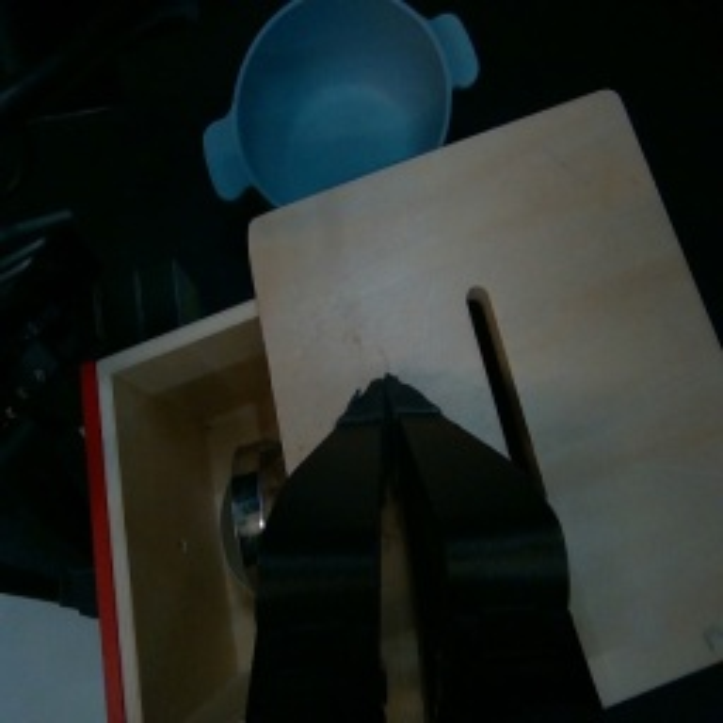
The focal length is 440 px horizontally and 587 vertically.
(1) What is the distance between the camera and the box seen at (563, 255) in meters? Answer in JSON.
Solution: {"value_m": 0.147}
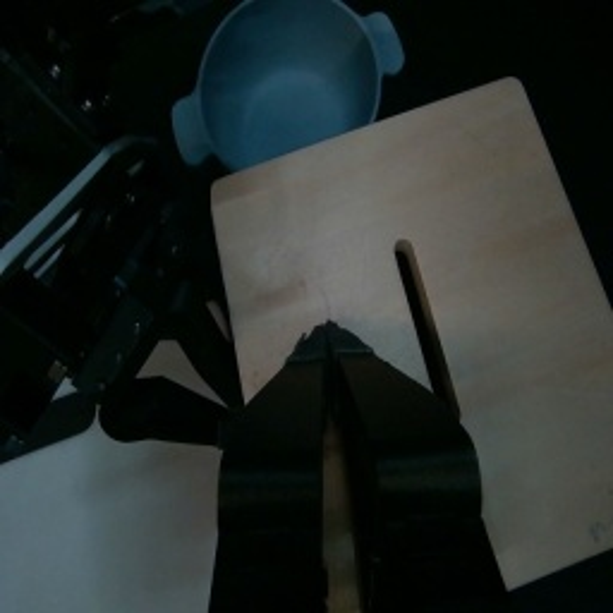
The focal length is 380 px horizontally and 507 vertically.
(2) What is the distance between the camera and the spot at pixel (508, 460) in meters? Answer in JSON.
Solution: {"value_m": 0.132}
